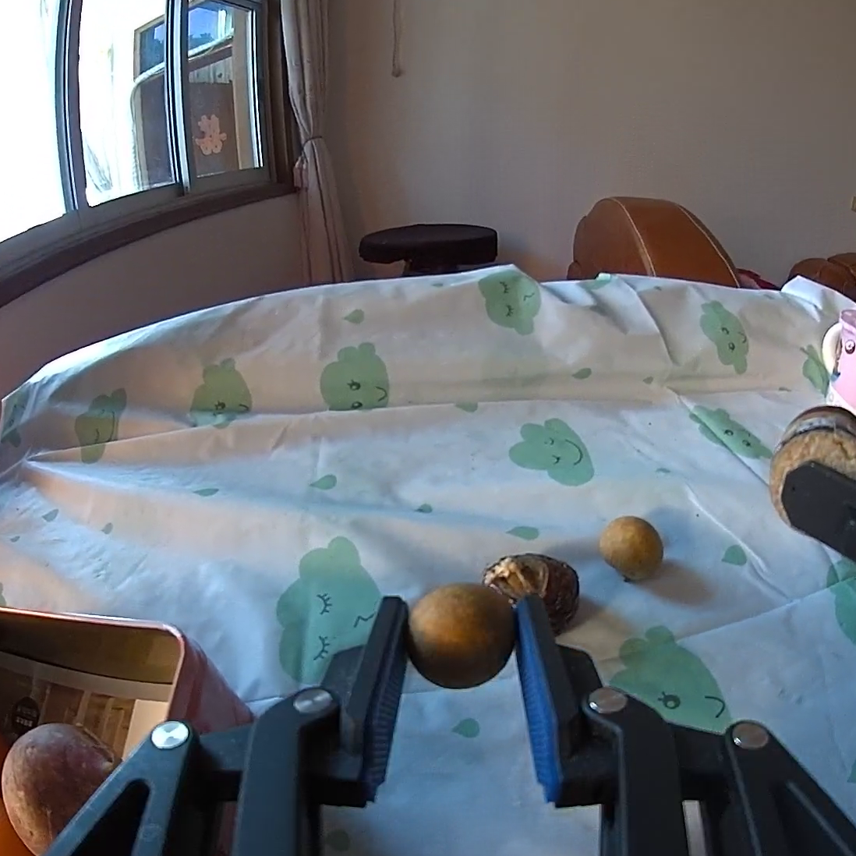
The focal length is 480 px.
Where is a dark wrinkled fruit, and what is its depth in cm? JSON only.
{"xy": [523, 574], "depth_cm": 16.4}
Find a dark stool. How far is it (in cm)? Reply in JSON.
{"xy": [428, 247], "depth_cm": 173.2}
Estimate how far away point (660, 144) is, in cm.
169.1
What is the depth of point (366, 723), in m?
0.07
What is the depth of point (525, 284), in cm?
32.4
